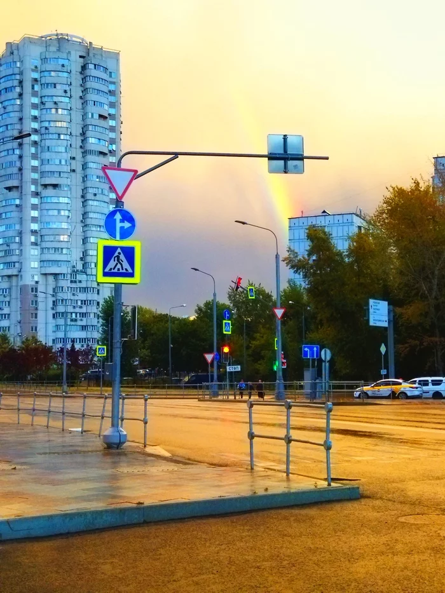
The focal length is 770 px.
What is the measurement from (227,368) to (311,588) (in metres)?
48.7

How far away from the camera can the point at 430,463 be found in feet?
41.5

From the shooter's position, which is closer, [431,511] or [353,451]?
[431,511]

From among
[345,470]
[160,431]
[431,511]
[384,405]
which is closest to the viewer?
[431,511]

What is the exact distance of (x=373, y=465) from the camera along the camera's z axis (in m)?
12.6

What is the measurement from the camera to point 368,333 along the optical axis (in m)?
66.6

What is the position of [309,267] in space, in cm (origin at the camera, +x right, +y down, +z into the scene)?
(775, -261, 6838)

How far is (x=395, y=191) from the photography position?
204ft

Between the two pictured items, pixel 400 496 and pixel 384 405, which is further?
pixel 384 405

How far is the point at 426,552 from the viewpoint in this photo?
21.2 feet

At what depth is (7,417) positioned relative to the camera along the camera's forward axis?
96.0ft

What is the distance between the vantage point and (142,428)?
22453mm

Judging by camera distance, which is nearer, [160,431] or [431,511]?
[431,511]

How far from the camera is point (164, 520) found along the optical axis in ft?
26.6

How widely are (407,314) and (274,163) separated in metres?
42.5

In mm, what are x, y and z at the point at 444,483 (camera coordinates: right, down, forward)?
(3047, 2570, 10523)

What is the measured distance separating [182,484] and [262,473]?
1.61m

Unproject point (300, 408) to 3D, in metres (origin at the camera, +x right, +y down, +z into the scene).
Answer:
(3.37, 4.87, 33.09)

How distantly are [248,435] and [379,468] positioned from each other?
220 cm

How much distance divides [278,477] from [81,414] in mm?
10882

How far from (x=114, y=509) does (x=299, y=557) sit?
2.34 metres

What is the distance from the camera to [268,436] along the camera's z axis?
11.3 m

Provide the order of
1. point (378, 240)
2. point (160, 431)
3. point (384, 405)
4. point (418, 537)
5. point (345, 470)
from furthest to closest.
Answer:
point (378, 240) > point (384, 405) > point (160, 431) > point (345, 470) > point (418, 537)
